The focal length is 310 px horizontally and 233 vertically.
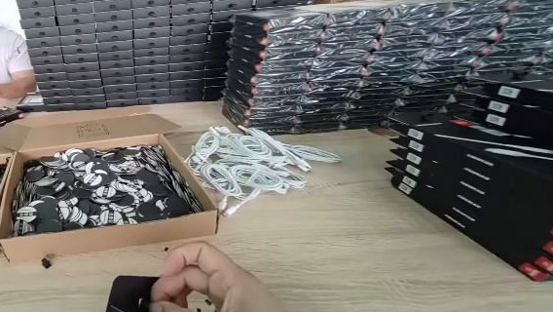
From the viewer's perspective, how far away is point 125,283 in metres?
0.23

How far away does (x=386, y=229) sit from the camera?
2.052 feet

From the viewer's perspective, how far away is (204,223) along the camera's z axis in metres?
0.48

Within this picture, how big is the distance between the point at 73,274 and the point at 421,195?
0.54 meters

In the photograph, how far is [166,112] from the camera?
2.858ft

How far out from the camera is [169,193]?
0.54 m

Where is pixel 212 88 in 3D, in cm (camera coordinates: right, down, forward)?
(-15.3, -26.7, 100.2)

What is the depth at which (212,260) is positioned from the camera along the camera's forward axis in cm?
27.0

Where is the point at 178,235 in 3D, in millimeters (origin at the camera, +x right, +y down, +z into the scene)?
(-123, 155, 476)

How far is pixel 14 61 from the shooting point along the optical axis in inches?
34.04

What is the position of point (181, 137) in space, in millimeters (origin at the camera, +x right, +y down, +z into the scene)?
(-185, -47, 742)

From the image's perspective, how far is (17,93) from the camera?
0.81 m

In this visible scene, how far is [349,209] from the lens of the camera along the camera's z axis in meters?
0.65
